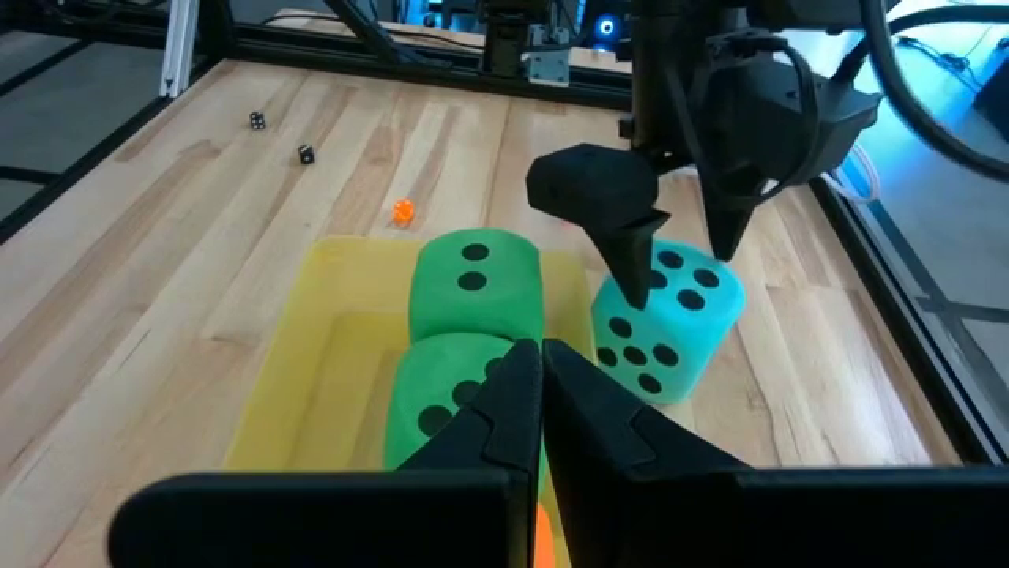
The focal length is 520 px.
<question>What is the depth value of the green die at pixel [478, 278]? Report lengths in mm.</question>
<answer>approximately 293 millimeters</answer>
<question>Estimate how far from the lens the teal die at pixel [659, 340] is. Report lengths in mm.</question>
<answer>approximately 315 millimeters</answer>
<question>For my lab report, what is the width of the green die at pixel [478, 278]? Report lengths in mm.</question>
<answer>approximately 74 millimeters</answer>
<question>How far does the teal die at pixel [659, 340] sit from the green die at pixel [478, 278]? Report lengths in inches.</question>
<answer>approximately 4.7 inches</answer>
